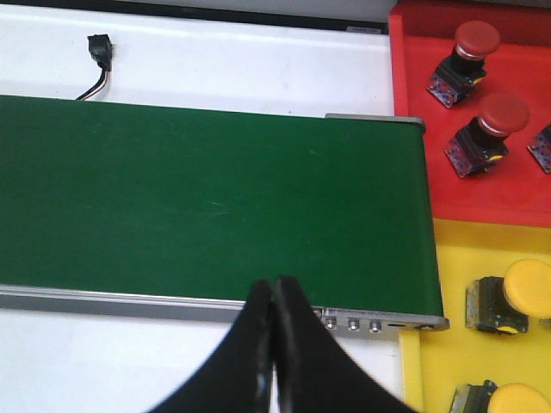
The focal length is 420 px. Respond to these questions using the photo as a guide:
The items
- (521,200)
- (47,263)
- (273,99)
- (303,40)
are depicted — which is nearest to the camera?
(47,263)

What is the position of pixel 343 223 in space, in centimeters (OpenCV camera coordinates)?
(5.0, 1.8, 29.4)

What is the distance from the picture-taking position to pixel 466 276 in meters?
0.347

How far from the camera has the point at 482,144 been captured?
1.154ft

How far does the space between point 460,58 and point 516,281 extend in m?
0.208

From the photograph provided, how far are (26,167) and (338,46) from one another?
325 mm

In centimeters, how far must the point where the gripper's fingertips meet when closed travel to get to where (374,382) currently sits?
4.9

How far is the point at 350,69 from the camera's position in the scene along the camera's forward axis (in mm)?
448

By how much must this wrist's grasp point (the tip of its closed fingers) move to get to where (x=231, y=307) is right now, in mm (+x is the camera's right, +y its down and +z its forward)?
(-29, 39, 154)

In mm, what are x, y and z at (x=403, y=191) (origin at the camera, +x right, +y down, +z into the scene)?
(94, -4, 306)

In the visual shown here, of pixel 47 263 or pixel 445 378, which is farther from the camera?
pixel 445 378

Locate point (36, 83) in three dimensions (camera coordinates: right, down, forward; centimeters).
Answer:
(-23.7, -11.3, 42.9)

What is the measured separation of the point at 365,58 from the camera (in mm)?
455

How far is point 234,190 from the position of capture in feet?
0.996

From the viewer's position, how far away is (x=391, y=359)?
0.320m

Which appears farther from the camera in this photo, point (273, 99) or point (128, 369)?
point (273, 99)

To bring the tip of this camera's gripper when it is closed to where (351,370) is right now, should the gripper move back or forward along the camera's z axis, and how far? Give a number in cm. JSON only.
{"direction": "back", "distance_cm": 4.5}

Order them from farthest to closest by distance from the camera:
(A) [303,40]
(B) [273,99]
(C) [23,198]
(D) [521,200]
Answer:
(A) [303,40] → (B) [273,99] → (D) [521,200] → (C) [23,198]

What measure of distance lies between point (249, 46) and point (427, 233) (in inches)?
11.14

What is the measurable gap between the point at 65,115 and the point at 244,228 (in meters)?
0.166

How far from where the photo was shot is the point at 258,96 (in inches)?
16.85

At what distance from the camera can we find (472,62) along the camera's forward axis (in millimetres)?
376

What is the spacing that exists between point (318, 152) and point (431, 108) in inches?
6.72

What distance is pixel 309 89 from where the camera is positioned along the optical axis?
434mm

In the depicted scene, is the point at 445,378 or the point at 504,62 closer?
the point at 445,378

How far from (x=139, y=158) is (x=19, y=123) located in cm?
9.7

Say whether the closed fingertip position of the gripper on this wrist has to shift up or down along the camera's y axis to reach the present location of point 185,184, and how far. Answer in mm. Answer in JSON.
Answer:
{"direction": "up", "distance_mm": 41}
